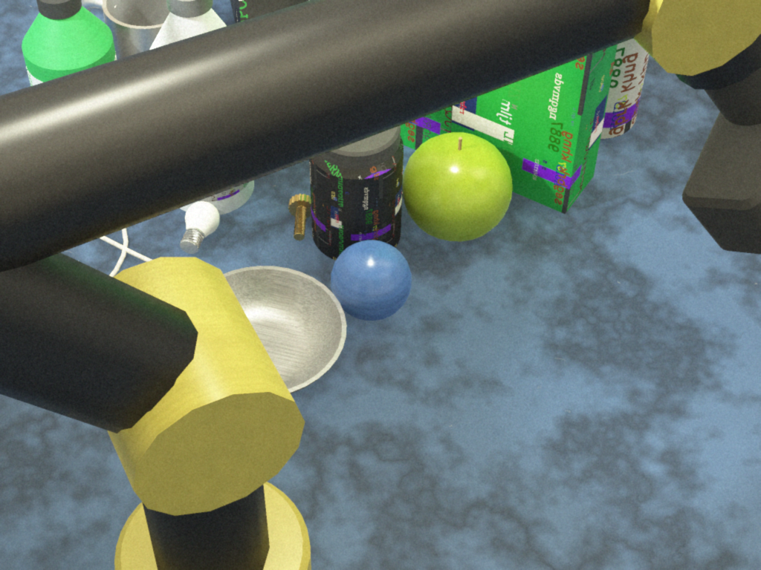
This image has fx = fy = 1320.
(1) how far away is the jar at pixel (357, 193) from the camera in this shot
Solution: Around 87.8 cm.
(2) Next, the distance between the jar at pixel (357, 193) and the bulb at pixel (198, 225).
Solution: Estimated: 12.8 cm.
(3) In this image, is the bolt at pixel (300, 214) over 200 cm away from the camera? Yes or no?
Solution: no
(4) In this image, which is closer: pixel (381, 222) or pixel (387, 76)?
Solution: That would be pixel (387, 76).
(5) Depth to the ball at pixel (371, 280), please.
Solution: I'd say 86.4 cm.
